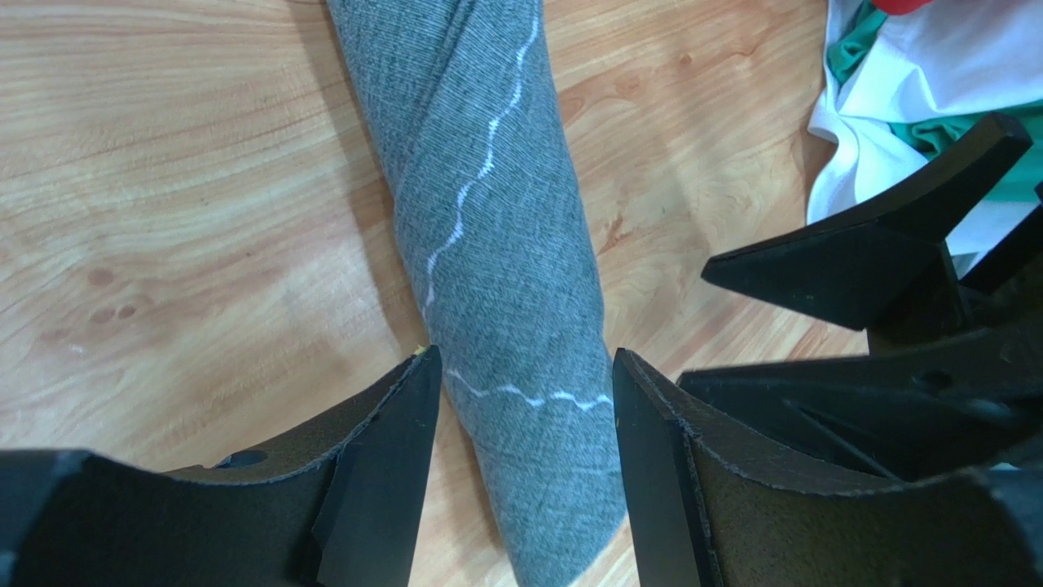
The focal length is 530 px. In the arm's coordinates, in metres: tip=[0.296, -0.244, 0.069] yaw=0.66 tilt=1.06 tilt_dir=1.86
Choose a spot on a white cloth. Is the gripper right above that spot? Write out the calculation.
White cloth: at (954, 59)
Going straight down, the gripper lands at: (475, 361)
Error right in the image: about 0.324 m
Error up in the image: about 0.190 m
Image right, in the arm's axes = (cos(yaw), sin(yaw)) = (cos(0.66), sin(0.66)) = (0.790, 0.613)
Image up, in the arm's axes = (-sin(yaw), cos(yaw)) = (-0.613, 0.790)
Move = error right * image right + error up * image up = 0.324 * (0.790, 0.613) + 0.190 * (-0.613, 0.790) = (0.139, 0.349) m
Goal = tip + move = (0.296, -0.244) + (0.139, 0.349) = (0.435, 0.105) m
Distance to move = sqrt(0.139^2 + 0.349^2) = 0.376 m
Lined up (within 0.02 m)? 0.376 >= 0.02, so no
